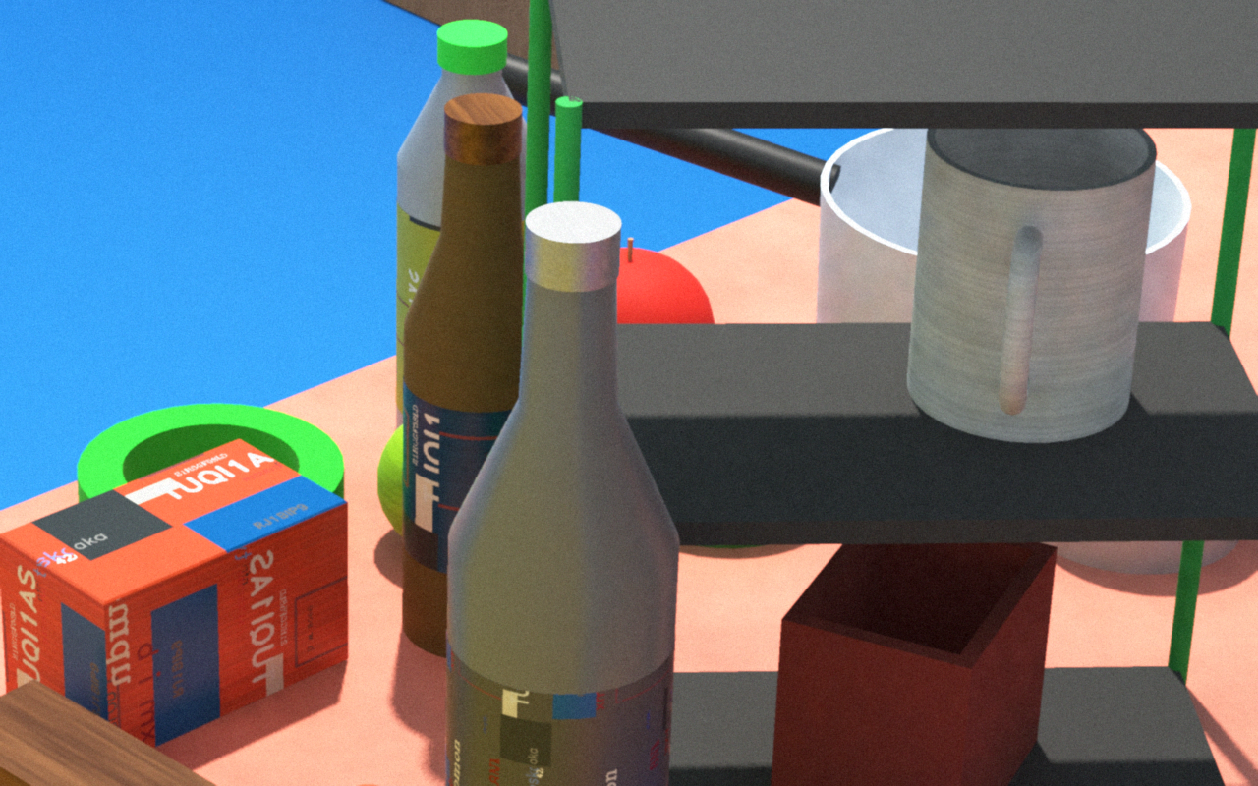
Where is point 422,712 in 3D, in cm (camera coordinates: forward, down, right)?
(142.2, 12.7, -8.2)

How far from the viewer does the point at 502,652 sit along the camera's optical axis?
116.0 centimetres

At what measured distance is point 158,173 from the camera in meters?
3.33

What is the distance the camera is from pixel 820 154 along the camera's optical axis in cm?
342.0

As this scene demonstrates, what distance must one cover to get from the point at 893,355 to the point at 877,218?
0.39 metres

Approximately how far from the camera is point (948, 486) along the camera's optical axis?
125.9 cm

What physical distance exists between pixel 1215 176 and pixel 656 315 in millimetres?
434

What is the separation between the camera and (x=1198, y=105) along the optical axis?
117.2 cm

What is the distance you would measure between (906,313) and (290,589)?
0.34 meters

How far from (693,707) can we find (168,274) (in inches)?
70.72

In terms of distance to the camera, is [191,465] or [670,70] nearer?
[670,70]

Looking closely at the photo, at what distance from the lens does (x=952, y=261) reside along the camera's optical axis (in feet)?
4.17

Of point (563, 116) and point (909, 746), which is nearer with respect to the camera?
point (563, 116)

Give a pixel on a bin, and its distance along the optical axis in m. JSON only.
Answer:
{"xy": [908, 690], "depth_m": 1.299}

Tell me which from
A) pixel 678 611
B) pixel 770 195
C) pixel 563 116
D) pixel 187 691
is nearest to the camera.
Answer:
pixel 563 116

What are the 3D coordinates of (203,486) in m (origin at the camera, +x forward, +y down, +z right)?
(1.425, 0.037, -0.169)

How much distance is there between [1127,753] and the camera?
139.7 centimetres

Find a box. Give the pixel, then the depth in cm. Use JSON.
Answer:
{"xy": [179, 592], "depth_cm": 137.1}

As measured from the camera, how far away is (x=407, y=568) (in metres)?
1.46
